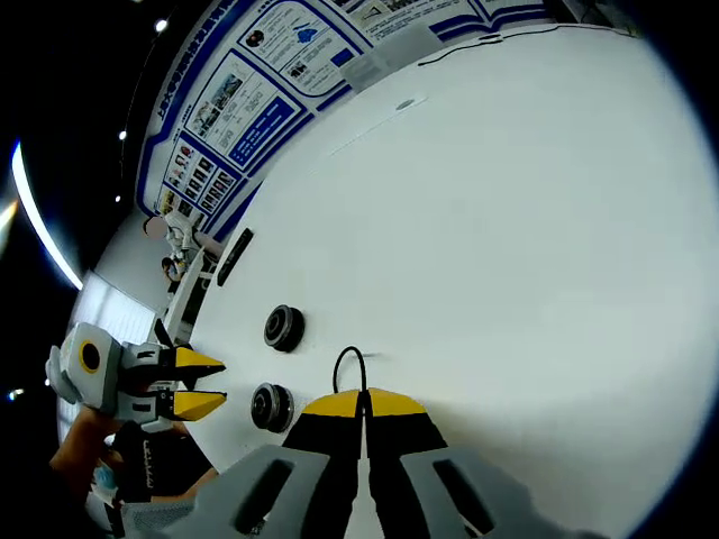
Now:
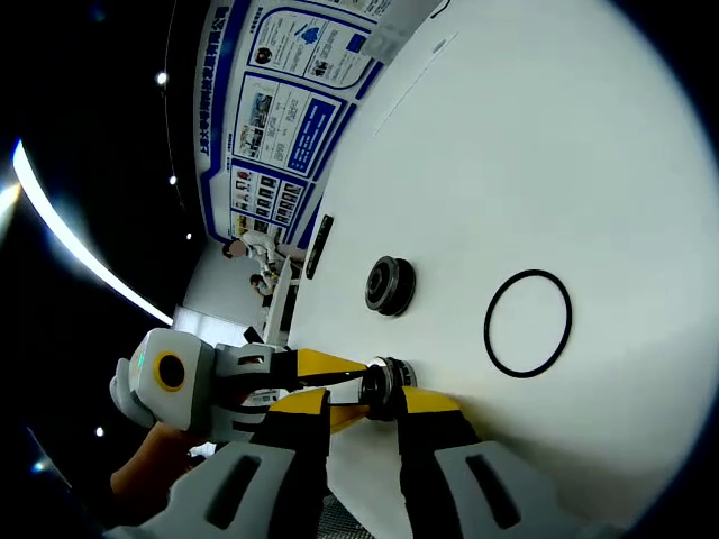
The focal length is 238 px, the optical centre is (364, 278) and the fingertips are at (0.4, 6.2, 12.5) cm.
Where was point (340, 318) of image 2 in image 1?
[240, 333]
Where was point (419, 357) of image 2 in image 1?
[298, 388]
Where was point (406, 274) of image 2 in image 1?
[298, 322]
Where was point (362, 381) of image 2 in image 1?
[254, 397]
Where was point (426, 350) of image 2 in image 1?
[303, 385]
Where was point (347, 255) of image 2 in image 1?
[258, 275]
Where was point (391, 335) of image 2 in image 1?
[280, 367]
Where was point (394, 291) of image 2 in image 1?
[287, 335]
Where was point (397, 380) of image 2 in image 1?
[282, 402]
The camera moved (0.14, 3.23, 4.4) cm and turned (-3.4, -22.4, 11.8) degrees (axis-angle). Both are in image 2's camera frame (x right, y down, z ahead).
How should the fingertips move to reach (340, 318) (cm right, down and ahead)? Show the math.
In image 1: (240, 333)
Lens distortion: too large to triangulate
Depth by eye ≈ 29.1 cm
Right of the camera = (x - centre x) * depth / focal length = (340 - 364) * 29.1 / 238 = -2.9 cm
Down from the camera = (y - centre y) * depth / focal length = (318 - 278) * 29.1 / 238 = 4.9 cm
Offset = (right, down, depth) - fingertips = (-2.9, 4.9, 29.1) - (0.4, 6.2, 12.5) = (-3.3, -1.3, 16.6) cm
Between the fingers? no
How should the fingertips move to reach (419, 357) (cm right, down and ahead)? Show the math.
In image 1: (298, 388)
Lens distortion: too large to triangulate
Depth by eye ≈ 13.6 cm
Right of the camera ≈ 3.4 cm
Down from the camera ≈ 4.8 cm
Offset = (right, down, depth) - fingertips = (3.4, 4.8, 13.6) - (0.4, 6.2, 12.5) = (3.0, -1.4, 1.1) cm
Between the fingers? maybe
